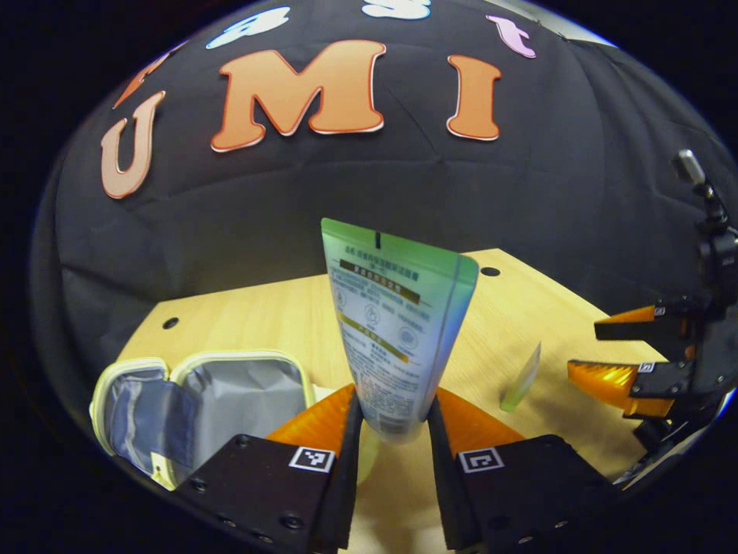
At what distance from the camera does the large tube at x=396, y=339 appear (cm)? Leave out the unit. -> 7.5
Work out how far the spot at pixel x=512, y=433 is from the camera's viewpoint. [cm] Leave out the unit. -> 7.0
what is distance of the spot at pixel x=344, y=208 to the camera
[cm] Leave out the unit. -> 53.2
